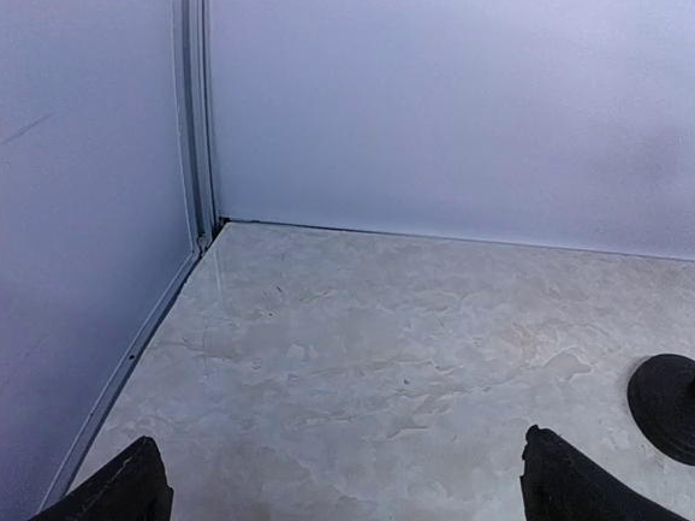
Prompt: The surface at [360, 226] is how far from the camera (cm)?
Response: 50.5

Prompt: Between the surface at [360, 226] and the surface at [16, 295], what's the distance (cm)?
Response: 37.6

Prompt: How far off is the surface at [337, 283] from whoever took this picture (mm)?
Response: 386

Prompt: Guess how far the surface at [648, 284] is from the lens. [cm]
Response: 40.4

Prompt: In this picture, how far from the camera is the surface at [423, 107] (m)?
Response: 0.422

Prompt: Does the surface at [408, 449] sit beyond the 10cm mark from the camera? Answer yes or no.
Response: yes

